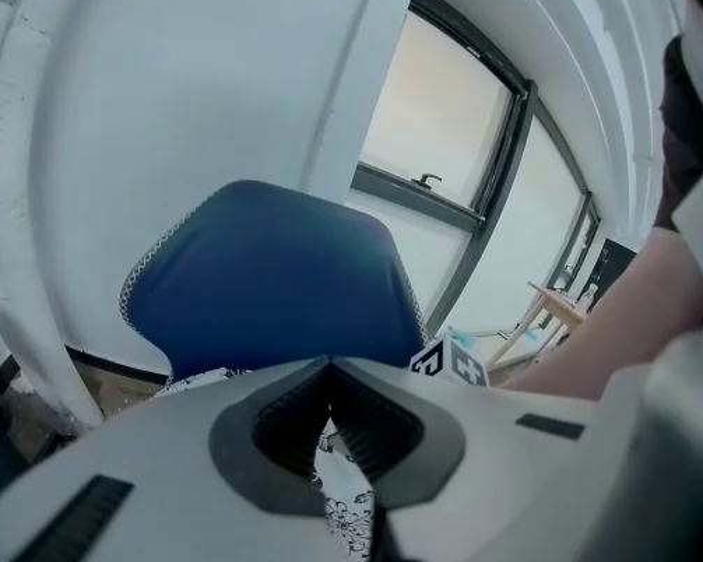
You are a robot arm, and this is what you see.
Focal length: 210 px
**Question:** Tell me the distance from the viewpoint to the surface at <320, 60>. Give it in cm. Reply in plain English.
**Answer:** The distance from the camera to the surface at <320, 60> is 27.0 centimeters.

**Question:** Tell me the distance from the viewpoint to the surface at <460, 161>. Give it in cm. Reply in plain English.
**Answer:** The distance from the camera to the surface at <460, 161> is 76.3 centimeters.

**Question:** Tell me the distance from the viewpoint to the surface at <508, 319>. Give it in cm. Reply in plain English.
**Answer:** The distance from the camera to the surface at <508, 319> is 157.7 centimeters.

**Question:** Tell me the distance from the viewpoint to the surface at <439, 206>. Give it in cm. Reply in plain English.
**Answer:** The distance from the camera to the surface at <439, 206> is 77.6 centimeters.

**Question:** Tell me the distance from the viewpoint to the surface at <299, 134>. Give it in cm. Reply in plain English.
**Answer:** The distance from the camera to the surface at <299, 134> is 33.9 centimeters.

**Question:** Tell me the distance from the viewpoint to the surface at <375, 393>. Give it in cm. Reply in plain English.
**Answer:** The distance from the camera to the surface at <375, 393> is 7.8 centimeters.

